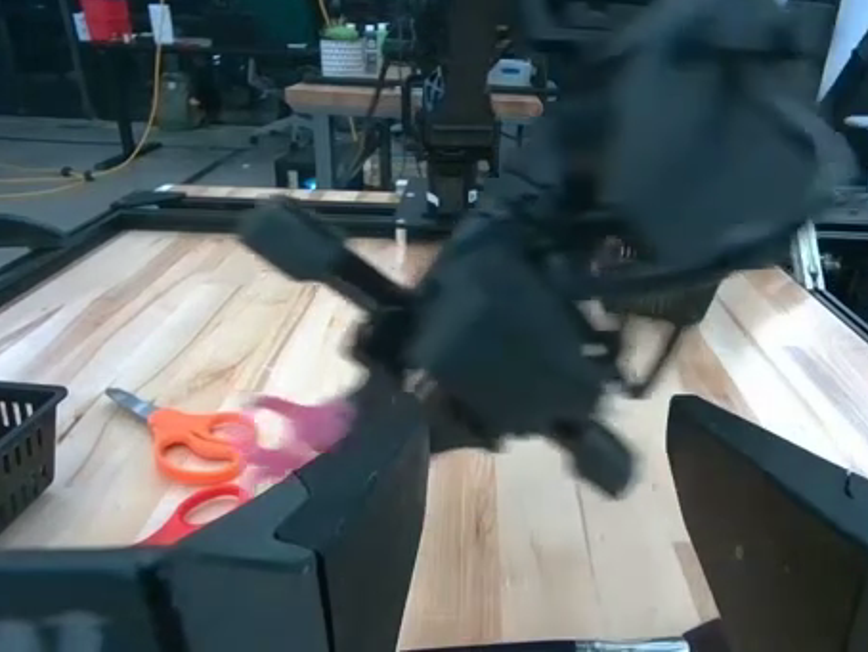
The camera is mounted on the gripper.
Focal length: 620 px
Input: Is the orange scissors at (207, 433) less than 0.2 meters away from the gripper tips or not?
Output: No
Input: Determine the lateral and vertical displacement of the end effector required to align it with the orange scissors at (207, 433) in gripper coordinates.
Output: 0.186 meters to the left, 0.135 meters down
